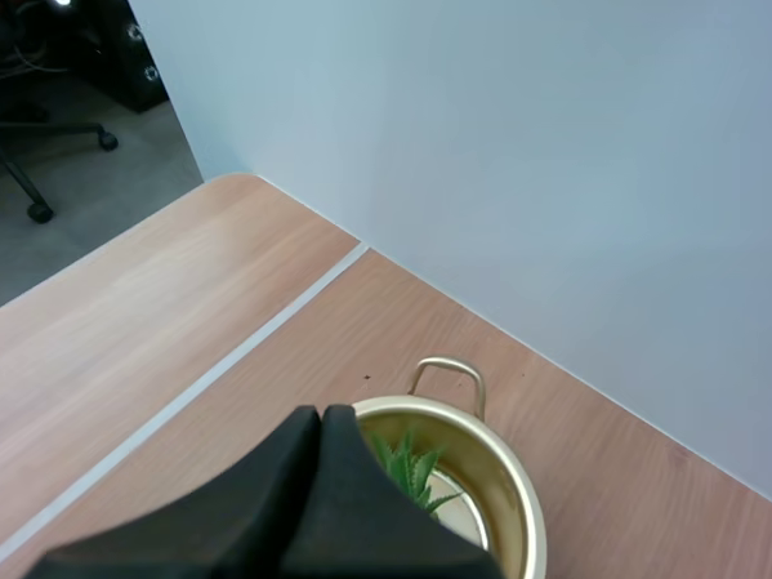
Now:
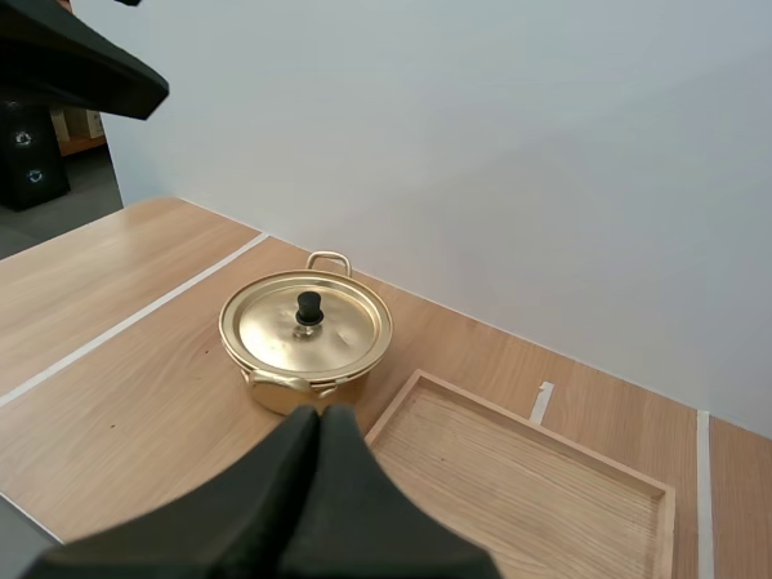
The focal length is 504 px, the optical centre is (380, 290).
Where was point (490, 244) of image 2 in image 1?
[754, 373]
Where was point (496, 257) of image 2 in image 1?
[761, 392]
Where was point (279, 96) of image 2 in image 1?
[386, 61]
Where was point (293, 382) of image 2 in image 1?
out of view
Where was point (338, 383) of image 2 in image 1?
out of view
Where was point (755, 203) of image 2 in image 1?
out of view
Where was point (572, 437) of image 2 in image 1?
out of view
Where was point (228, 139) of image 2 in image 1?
[313, 114]
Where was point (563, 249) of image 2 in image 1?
out of view
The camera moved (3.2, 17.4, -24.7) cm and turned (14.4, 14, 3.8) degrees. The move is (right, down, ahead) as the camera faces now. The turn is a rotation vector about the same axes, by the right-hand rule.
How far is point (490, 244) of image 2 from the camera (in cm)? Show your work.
In image 1: (754, 373)
Lens distortion: small
Corrected for the turn = (754, 373) rotated by (-14.4, -14, -3.8) degrees = (614, 470)
Parallax in y = 470 − 244 = 226 px
Pixels from centre = 470 − 290 = 180 px
Depth = (focal length × move down − pixels from centre × move ahead) ÷ parallax = (504 × 17.4 − 180 × (-24.7)) ÷ 226 = (8769.6 − (-4446)) ÷ 226 = 13215.6 ÷ 226 = 58.5 cm
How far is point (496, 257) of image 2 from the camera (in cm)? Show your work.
In image 1: (761, 392)
Lens distortion: small
Corrected for the turn = (761, 392) rotated by (-14.4, -14, -3.8) degrees = (623, 488)
Parallax in y = 488 − 257 = 231 px
Pixels from centre = 488 − 290 = 198 px
Depth = (focal length × move down − pixels from centre × move ahead) ÷ parallax = (504 × 17.4 − 198 × (-24.7)) ÷ 231 = (8769.6 − (-4890.6)) ÷ 231 = 13660.2 ÷ 231 = 59.1 cm
